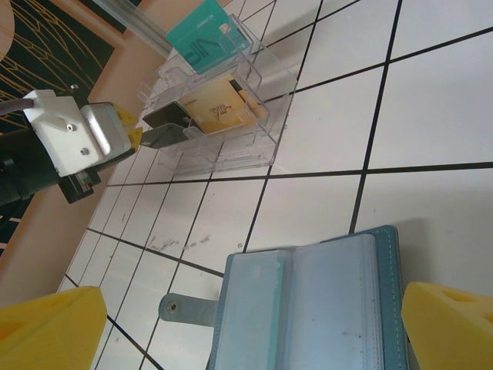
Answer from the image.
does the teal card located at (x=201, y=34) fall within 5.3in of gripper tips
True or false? False.
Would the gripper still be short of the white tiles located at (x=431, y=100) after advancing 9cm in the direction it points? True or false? True.
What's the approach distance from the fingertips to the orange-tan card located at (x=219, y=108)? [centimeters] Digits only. 23.8
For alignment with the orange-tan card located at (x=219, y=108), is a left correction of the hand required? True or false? True.
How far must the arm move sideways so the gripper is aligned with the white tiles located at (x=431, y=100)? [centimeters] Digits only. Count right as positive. 12.4
